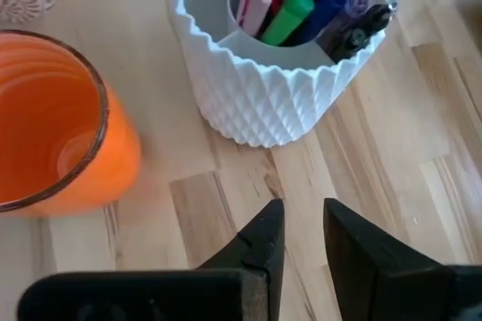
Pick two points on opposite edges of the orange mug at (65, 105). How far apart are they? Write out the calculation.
Real size: about 8.5 cm
Endpoints: (65, 45), (65, 214)
Apparent size = 214 - 45 = 169 px
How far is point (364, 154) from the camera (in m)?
0.267
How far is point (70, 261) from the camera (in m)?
0.210
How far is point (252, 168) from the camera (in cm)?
24.8
